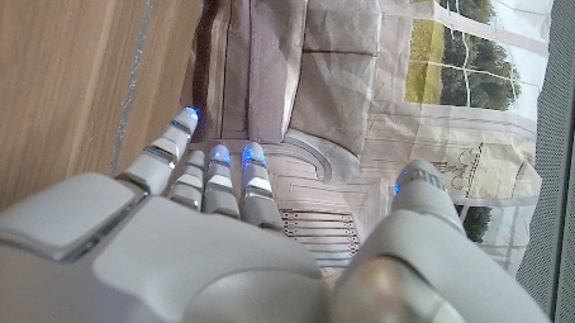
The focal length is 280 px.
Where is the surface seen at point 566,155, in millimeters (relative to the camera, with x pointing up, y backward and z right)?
(30, -1331, 1147)

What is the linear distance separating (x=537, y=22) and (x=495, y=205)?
433mm

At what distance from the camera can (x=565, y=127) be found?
1331 mm

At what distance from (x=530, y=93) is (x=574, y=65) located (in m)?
0.981

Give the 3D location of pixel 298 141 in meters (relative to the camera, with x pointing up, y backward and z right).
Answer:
(0.039, -0.585, 0.018)

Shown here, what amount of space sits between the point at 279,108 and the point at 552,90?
136.6 cm

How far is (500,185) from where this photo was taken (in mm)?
650

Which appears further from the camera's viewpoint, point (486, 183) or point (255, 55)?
point (486, 183)

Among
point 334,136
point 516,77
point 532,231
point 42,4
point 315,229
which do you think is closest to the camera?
point 42,4

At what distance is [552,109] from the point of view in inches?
52.11

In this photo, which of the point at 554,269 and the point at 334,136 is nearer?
the point at 334,136

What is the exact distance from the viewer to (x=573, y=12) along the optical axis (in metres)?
1.336

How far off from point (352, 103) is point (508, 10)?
1.474 ft

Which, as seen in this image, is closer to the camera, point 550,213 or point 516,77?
point 516,77

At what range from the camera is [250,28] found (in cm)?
55.3

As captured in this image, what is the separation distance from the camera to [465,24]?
62.9 cm

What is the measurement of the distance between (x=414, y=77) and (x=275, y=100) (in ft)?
0.906

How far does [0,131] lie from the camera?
0.133 metres

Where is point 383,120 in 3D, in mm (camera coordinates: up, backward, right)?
(77, -596, 188)

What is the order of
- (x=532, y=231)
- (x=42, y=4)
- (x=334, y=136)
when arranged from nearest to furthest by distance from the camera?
(x=42, y=4) < (x=334, y=136) < (x=532, y=231)

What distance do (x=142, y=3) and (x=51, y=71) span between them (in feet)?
0.494

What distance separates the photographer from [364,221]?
0.629 m

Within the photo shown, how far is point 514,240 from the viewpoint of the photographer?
692mm
